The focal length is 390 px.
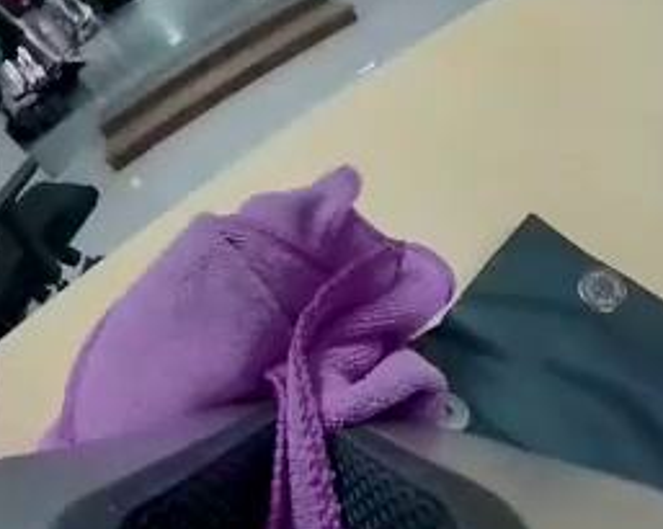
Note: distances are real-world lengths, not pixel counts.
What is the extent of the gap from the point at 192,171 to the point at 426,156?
6.020 feet

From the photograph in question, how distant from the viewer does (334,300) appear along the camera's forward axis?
11.4cm

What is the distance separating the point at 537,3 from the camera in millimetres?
296

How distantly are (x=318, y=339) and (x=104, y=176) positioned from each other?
8.238 feet

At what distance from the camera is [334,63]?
1990mm

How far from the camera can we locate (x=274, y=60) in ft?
7.069

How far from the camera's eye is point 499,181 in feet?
0.681

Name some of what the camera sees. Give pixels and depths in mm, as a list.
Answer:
- cloth [251, 308]: 110 mm

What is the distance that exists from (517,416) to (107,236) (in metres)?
2.073

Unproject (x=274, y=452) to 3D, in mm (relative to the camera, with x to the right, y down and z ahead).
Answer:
(-15, 51, 100)

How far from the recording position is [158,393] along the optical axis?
10.1cm

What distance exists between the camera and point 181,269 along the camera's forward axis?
0.112 metres

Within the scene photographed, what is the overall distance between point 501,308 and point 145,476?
0.138 metres

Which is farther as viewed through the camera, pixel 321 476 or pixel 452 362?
pixel 452 362

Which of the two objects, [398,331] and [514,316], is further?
[514,316]

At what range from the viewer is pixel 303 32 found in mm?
2137

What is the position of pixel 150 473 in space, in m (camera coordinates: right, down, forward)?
(-0.035, 0.042, 0.069)

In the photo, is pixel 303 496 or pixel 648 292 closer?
pixel 303 496
